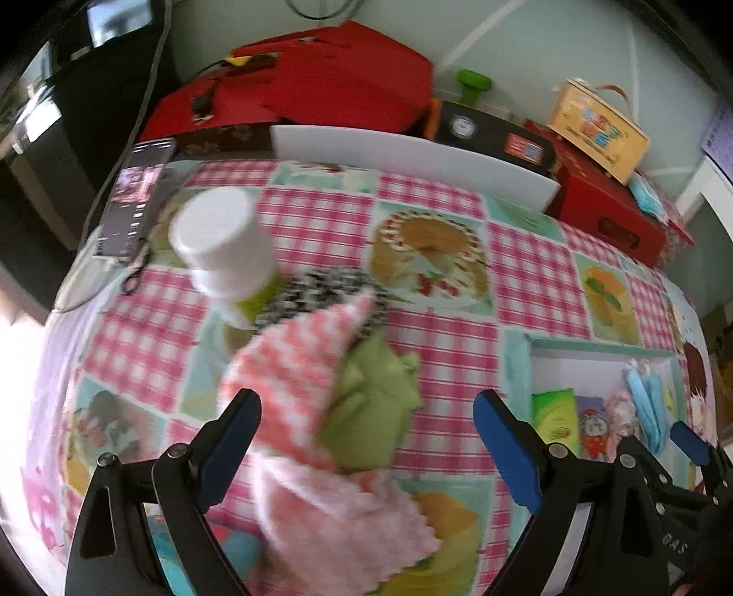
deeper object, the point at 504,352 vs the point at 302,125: The point at 302,125
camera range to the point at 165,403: 16.9 cm
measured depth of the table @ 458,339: 21.1 cm
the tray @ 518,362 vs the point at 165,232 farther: The point at 165,232
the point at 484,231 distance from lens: 26.6 cm
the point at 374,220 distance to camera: 25.9 cm
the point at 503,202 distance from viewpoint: 29.3 cm
